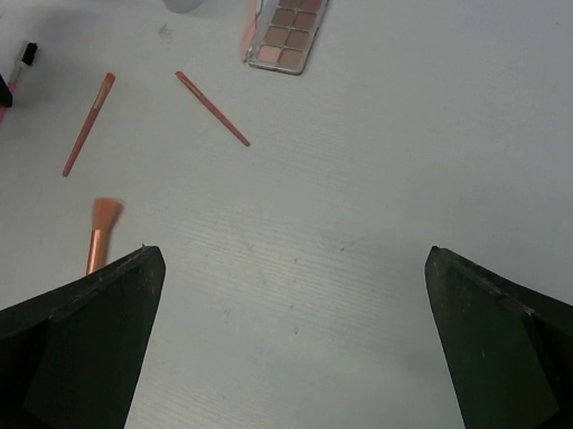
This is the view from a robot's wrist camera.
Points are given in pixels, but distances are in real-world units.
How far are the spot at (500, 408) and the spot at (459, 110) from each other?

297 millimeters

Where in the image can you see a brown-pink palette?

(296, 10)

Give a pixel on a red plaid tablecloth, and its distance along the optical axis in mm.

not in this picture

Find a pale pink stick. Give the pixel, then the depth in mm.

(254, 12), 405 millimeters

How far does the camera sit from the spot at (370, 228)?

331 millimeters

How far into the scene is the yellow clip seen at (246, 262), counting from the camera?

not in the image

